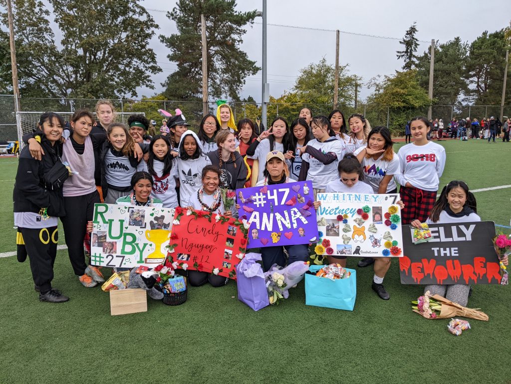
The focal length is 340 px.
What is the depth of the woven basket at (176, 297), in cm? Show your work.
Opposite edges: (161, 300), (187, 297)
Actual size: about 26.7 cm
Size in the image = sqrt((187 - 161)^2 + (300 - 297)^2) = 26 px
Distance from the camera = focal length * actual size / size in the image = 340 * 26.7 / 26 = 349.2 cm
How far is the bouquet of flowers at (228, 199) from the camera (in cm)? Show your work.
Opposite edges: (225, 188), (226, 211)
Actual size: about 28.5 cm
Size in the image = sqrt((226 - 225)^2 + (211 - 188)^2) = 23 px
Distance from the camera = focal length * actual size / size in the image = 340 * 28.5 / 23 = 421.3 cm
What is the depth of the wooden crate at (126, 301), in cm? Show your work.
Opposite edges: (109, 301), (147, 301)
Actual size: about 36.9 cm
Size in the image = 147 - 109 = 38 px
Distance from the camera = focal length * actual size / size in the image = 340 * 36.9 / 38 = 330.2 cm
